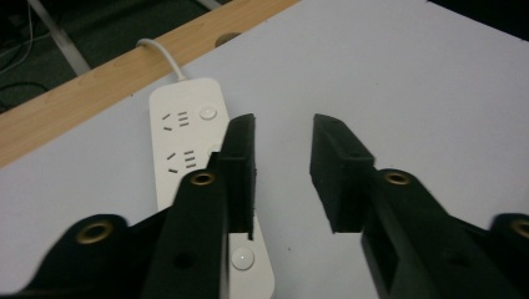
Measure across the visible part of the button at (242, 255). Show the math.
Real size ≈ 1.3 cm
Endpoints: (242, 247), (242, 269)
Size in pixels = 269 - 247 = 22 px
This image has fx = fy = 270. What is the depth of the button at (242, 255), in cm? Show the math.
Depth = focal length * real size / size in pixels = 270 * 1.3 / 22 = 16.0 cm
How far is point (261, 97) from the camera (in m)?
0.293
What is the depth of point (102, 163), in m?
0.251
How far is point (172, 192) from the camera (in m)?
0.199
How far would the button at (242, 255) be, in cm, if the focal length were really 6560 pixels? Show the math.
Depth = focal length * real size / size in pixels = 6560 * 1.3 / 22 = 387.6 cm
